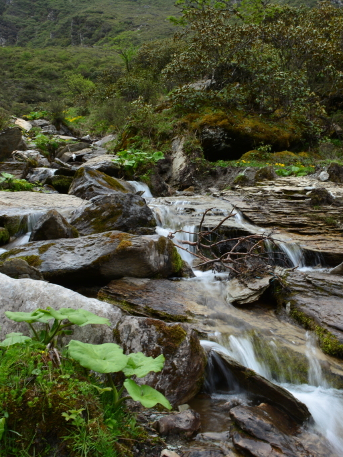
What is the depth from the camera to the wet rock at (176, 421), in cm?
243.6
